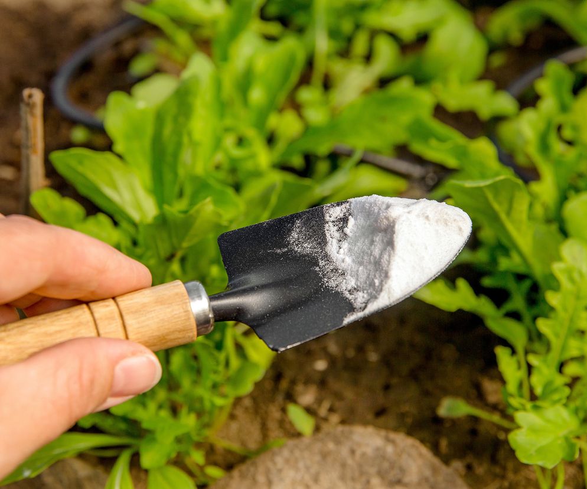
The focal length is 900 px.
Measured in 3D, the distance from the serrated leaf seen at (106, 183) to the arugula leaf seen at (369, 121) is 6 inches.
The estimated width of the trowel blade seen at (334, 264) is 2 inches.
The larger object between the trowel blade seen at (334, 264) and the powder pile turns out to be the trowel blade.
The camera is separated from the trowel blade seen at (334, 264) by 13 inches.
